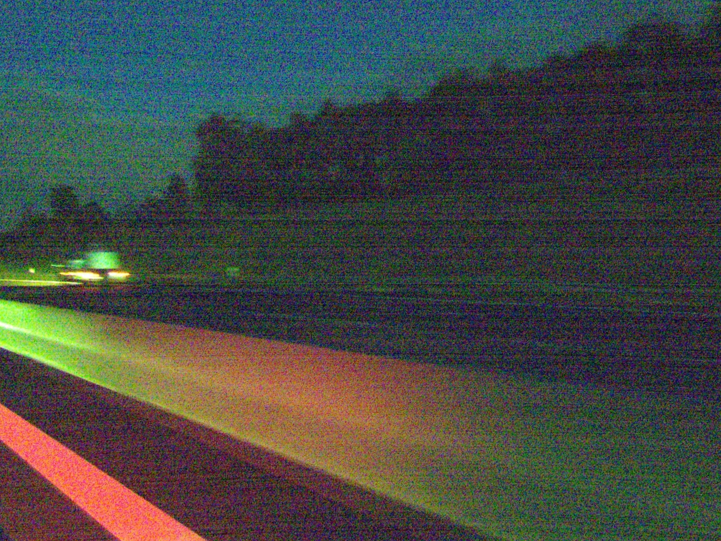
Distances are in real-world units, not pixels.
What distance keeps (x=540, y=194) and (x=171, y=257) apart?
42.0 metres

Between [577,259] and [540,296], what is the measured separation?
466cm

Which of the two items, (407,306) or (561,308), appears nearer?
(561,308)

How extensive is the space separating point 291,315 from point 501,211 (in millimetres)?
22027

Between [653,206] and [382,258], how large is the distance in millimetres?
16736

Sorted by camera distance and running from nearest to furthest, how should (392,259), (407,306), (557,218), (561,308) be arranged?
(561,308) < (407,306) < (557,218) < (392,259)

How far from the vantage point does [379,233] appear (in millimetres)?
41047

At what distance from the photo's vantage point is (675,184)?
91.8ft

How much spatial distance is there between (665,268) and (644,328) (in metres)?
12.0

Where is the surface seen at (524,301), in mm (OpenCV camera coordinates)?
(6312, 1178, 20361)

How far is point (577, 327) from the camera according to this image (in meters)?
12.0

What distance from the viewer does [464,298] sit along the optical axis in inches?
919

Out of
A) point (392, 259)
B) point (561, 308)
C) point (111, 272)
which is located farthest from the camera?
point (111, 272)

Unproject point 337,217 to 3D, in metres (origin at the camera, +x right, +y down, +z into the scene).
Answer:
(-2.06, -4.68, 49.38)

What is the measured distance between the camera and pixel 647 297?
19.8 metres

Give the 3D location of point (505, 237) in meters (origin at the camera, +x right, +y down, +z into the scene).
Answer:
(8.47, -1.85, 30.99)

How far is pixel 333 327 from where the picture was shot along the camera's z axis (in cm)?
1332

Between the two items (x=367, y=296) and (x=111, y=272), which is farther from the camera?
(x=111, y=272)

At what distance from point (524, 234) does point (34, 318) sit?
25453mm

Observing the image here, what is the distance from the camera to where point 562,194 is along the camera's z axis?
33284 mm

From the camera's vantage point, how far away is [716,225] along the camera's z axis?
22.8 meters

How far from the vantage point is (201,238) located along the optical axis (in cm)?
6311

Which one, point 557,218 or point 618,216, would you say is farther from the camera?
point 557,218
